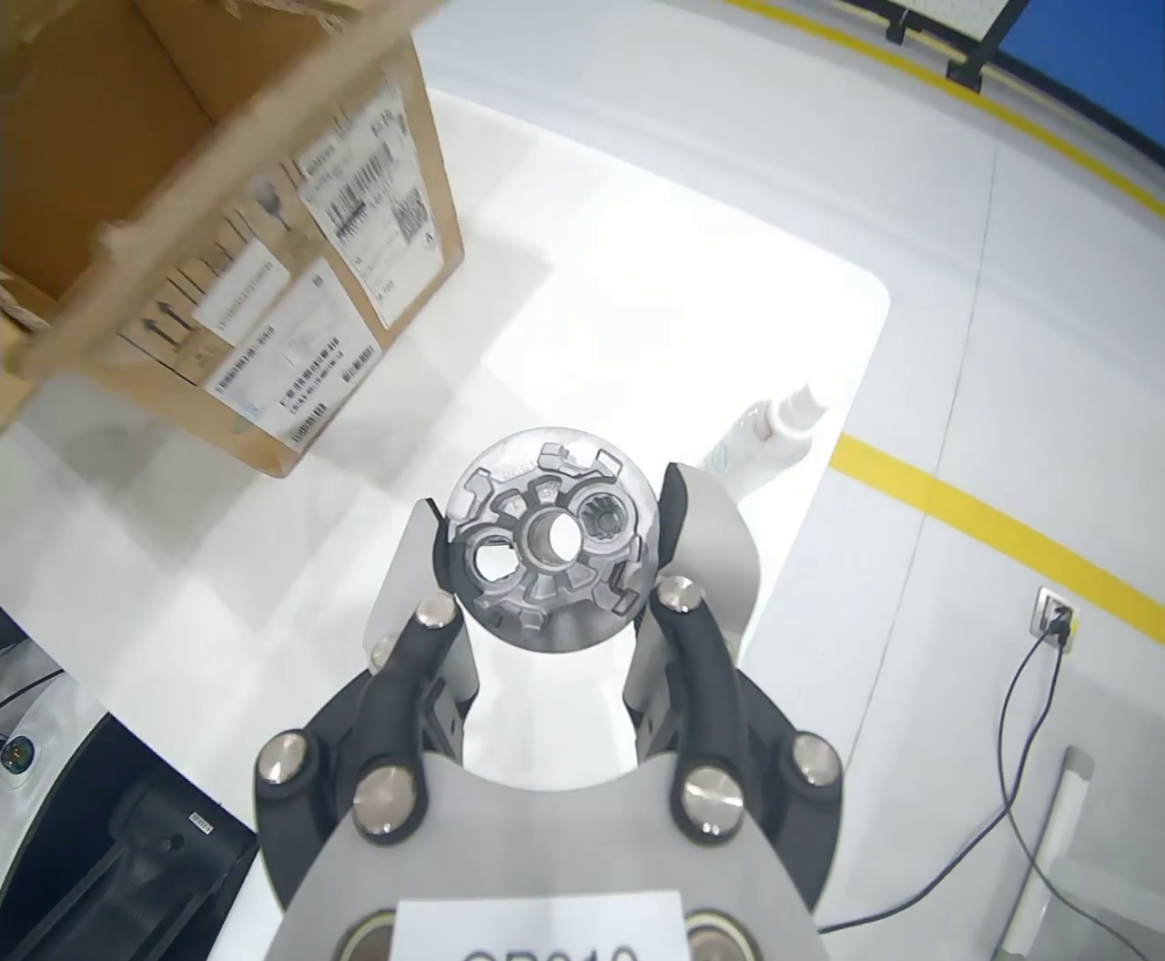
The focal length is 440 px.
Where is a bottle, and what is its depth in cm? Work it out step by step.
Pixel: (758, 440)
Edge pixels: (742, 414), (793, 465)
Size in the image = √((793 - 742)² + (465 - 414)²) = 72 px
True size ≈ 3.6 cm
Distance from the camera = focal length · true size / size in the image = 440 · 3.6 / 72 = 22.0 cm
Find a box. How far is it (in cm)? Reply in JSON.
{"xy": [300, 271], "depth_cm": 24.4}
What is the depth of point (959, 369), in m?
1.120
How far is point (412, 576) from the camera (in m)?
0.102
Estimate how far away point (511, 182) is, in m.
0.396
